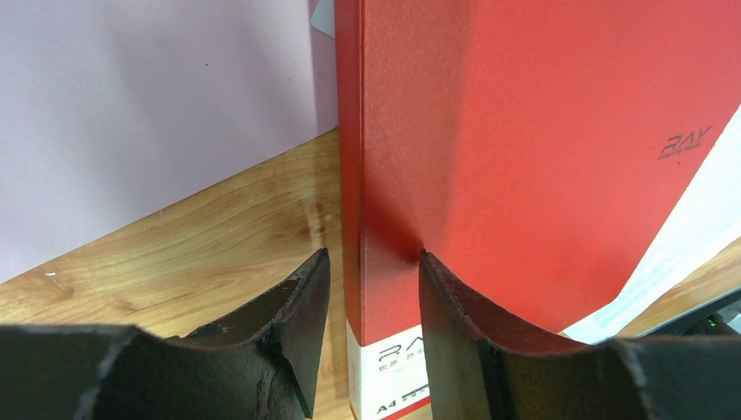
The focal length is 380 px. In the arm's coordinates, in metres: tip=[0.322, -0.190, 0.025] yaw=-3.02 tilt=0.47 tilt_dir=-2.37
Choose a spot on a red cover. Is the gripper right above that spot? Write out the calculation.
Red cover: at (536, 113)
Going straight down, the gripper lands at: (373, 258)
Offset right in the picture ~ 0.064 m
Offset up in the picture ~ 0.052 m
Picture right, in the arm's axes = (cos(yaw), sin(yaw)) = (cos(-3.02), sin(-3.02)) = (-0.993, -0.121)
Picture up, in the arm's axes = (-sin(yaw), cos(yaw)) = (0.121, -0.993)
Move = offset right * picture right + offset up * picture up = 0.064 * (-0.993, -0.121) + 0.052 * (0.121, -0.993) = (-0.057, -0.059) m
New position = tip + move = (0.322, -0.190) + (-0.057, -0.059) = (0.265, -0.249) m
Length of the move = sqrt((-0.057)**2 + (-0.059)**2) = 0.082 m
Lined up (within 0.02 m)? 0.082 >= 0.02, so no
